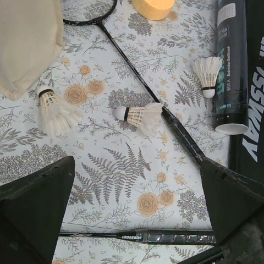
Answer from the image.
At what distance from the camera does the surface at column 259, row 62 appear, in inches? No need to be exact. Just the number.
16
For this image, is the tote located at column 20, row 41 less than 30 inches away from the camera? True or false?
true
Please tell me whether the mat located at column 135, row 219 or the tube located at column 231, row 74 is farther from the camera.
tube
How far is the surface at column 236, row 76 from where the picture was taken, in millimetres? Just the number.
453
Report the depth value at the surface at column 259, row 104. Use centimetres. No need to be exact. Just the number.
54
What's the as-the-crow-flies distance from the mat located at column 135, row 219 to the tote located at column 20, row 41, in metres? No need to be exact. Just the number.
0.33
